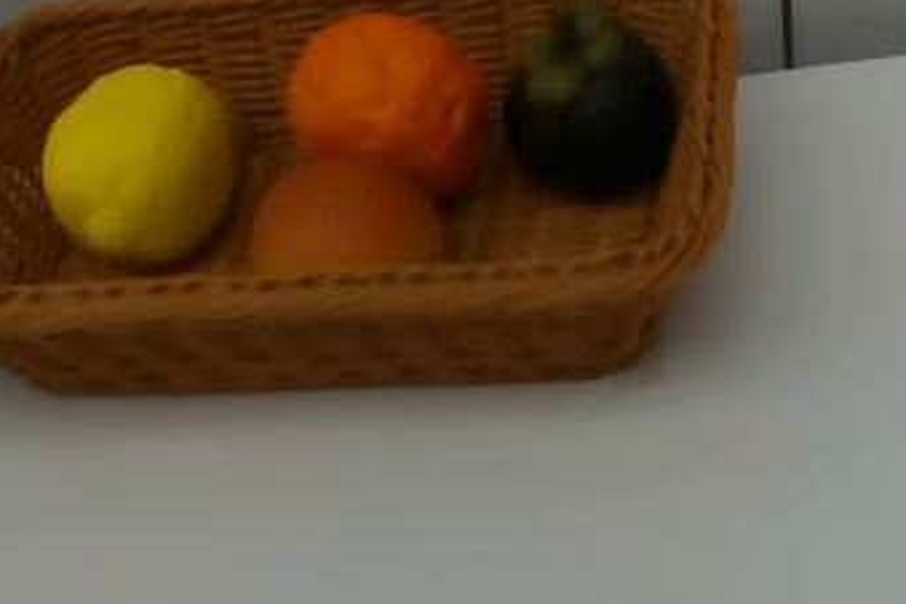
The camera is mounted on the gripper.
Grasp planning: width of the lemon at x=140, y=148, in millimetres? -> About 69 millimetres, judging by the image.
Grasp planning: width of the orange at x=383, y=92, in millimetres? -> About 70 millimetres, judging by the image.
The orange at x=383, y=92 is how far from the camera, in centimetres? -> Maybe 58.4 centimetres.
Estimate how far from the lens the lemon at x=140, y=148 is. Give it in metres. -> Around 0.593 metres.
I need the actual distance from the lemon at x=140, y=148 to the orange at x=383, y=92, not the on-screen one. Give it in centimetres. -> ~9.2 centimetres
